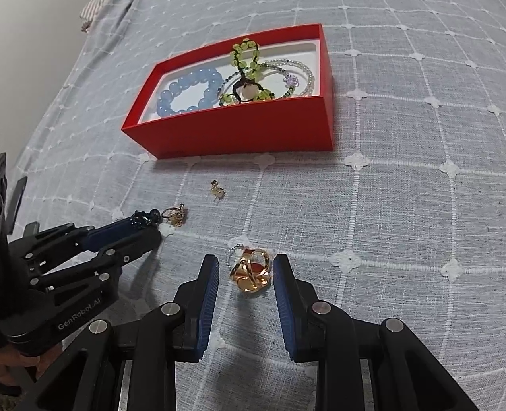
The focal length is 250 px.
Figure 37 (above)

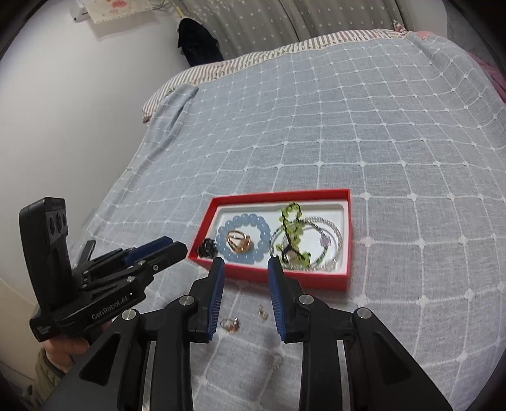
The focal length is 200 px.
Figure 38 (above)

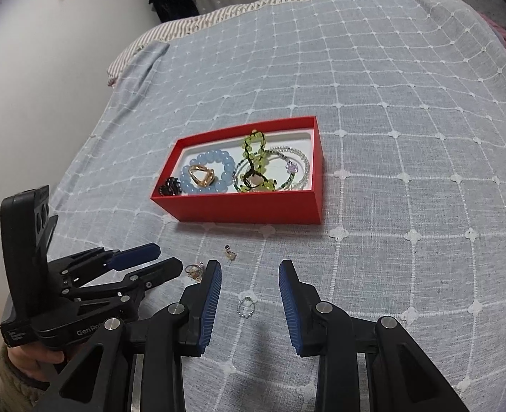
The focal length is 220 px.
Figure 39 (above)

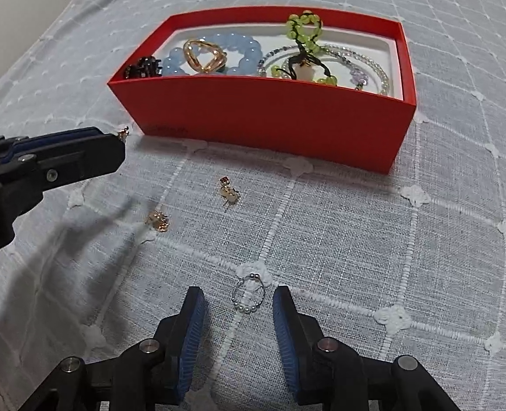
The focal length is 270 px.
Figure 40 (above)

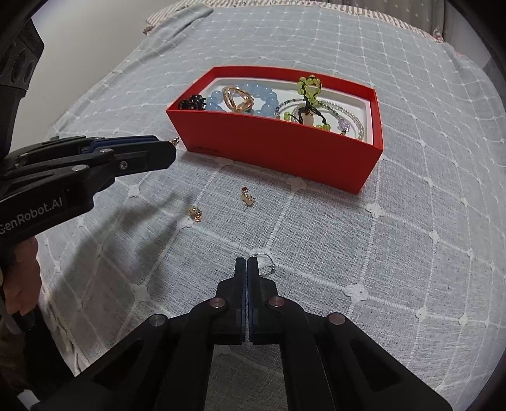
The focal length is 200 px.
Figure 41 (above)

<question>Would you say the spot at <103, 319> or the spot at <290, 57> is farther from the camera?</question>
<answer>the spot at <290, 57></answer>
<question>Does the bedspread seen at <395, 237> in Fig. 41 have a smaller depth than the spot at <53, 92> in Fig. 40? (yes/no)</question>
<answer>yes</answer>
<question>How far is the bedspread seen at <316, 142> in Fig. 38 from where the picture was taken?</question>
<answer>approximately 346 millimeters</answer>
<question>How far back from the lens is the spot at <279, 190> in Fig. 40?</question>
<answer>approximately 152 millimeters</answer>
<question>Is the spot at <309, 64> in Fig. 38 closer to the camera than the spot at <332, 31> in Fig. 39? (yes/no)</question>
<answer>no</answer>
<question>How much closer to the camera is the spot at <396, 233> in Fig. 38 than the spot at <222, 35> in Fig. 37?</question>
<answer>132 millimeters</answer>
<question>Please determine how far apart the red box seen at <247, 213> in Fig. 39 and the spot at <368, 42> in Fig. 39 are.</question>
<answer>approximately 545 millimeters</answer>
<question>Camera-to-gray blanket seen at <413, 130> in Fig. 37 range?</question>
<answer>approximately 152 millimeters</answer>
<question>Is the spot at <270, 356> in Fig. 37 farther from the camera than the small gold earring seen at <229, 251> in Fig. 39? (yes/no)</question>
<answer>no</answer>
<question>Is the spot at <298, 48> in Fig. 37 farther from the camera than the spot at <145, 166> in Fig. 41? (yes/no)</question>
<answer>yes</answer>
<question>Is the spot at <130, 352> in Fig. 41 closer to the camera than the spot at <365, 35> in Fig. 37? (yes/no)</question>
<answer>yes</answer>
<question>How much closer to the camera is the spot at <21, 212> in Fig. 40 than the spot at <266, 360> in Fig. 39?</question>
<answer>77 millimeters</answer>
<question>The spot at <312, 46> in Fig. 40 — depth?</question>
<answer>approximately 146 millimeters</answer>
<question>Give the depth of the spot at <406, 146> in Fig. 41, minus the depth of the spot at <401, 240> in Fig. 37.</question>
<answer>39 millimeters</answer>
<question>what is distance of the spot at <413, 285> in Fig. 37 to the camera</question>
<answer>approximately 115 millimeters</answer>
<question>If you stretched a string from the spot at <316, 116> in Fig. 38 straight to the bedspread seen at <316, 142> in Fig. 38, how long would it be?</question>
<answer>approximately 130 millimeters</answer>
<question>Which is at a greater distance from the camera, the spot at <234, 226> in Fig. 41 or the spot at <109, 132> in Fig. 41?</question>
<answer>the spot at <109, 132> in Fig. 41</answer>
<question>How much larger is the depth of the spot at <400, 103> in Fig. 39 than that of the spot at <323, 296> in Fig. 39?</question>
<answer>approximately 87 millimeters</answer>
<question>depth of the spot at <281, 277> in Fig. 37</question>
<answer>approximately 102 millimeters</answer>
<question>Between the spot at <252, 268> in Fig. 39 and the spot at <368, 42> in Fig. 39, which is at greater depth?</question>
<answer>the spot at <368, 42> in Fig. 39</answer>
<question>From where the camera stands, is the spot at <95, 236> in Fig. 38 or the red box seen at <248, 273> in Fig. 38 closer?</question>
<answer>the red box seen at <248, 273> in Fig. 38</answer>
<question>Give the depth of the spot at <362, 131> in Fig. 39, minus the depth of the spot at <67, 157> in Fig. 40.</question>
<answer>156 millimeters</answer>
